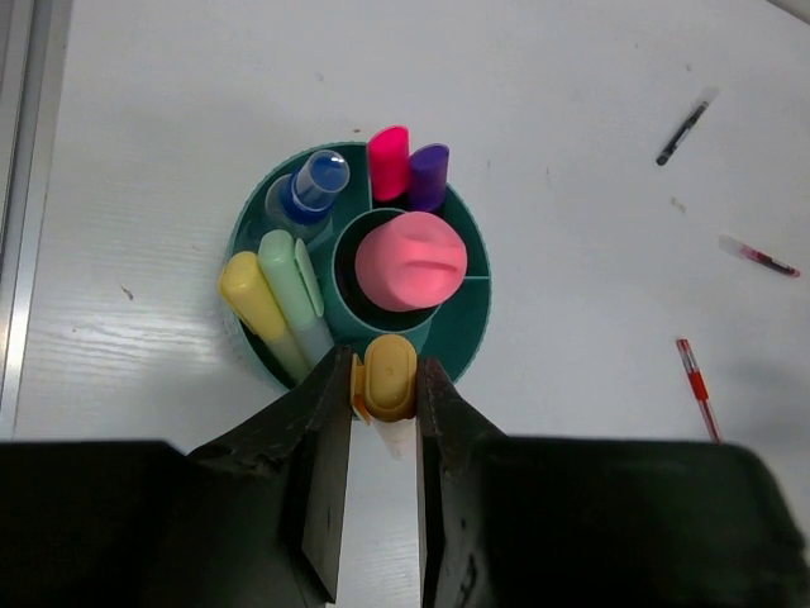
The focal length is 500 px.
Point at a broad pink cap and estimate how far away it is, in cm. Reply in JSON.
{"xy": [411, 259], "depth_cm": 20.1}
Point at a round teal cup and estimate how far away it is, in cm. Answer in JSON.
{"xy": [446, 332], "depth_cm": 31.6}
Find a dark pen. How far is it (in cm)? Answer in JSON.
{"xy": [696, 114], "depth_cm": 54.3}
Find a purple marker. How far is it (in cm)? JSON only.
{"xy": [428, 164], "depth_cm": 25.8}
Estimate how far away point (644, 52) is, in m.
0.523
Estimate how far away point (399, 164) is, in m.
0.260
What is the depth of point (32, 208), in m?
0.290
